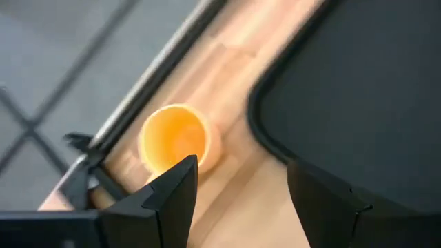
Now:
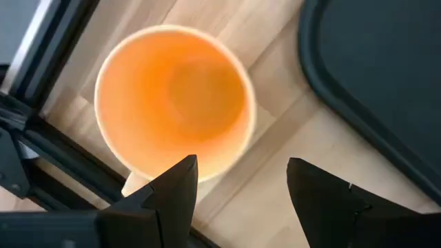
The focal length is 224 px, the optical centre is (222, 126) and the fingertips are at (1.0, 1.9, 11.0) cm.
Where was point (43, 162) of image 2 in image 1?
[96, 191]
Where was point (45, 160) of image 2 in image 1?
[100, 188]
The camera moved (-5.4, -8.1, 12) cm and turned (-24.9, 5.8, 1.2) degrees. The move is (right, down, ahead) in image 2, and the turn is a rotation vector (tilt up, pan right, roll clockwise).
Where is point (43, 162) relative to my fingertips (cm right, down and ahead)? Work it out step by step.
Same point in image 1: (96, 191)
Lens distortion: small
With the camera's turn undone = (96, 191) rotated by (24.9, -5.8, -1.2) degrees = (69, 95)
Parallax in y = 95 − 162 = -67 px
Pixels from centre = 95 − 126 = -31 px
Depth = (focal length × move down − pixels from centre × move ahead) / parallax = (224 × (-8.1) − (-31) × 12) / (-67) = (-1814.4 − (-372)) / (-67) = -1442.4 / (-67) = 21.5 cm
Right of the camera ≈ -17.5 cm
Down from the camera ≈ 3.5 cm
Offset = (right, down, depth) − fingertips = (-17.5, 3.5, 21.5) − (1.0, 1.9, 11.0) = (-18.5, 1.6, 10.5) cm
Between the fingers? no
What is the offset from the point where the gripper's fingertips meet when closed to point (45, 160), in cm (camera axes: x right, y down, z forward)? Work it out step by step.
Same point in image 1: (100, 188)
Lens distortion: small
With the camera's turn undone = (100, 188) rotated by (24.9, -5.8, -1.2) degrees = (73, 92)
Parallax in y = 92 − 160 = -68 px
Pixels from centre = 92 − 126 = -34 px
Depth = (focal length × move down − pixels from centre × move ahead) / parallax = (224 × (-8.1) − (-34) × 12) / (-68) = (-1814.4 − (-408)) / (-68) = -1406.4 / (-68) = 20.7 cm
Right of the camera ≈ -16.6 cm
Down from the camera ≈ 3.2 cm
Offset = (right, down, depth) − fingertips = (-16.6, 3.2, 20.7) − (1.0, 1.9, 11.0) = (-17.6, 1.3, 9.7) cm
Between the fingers? no
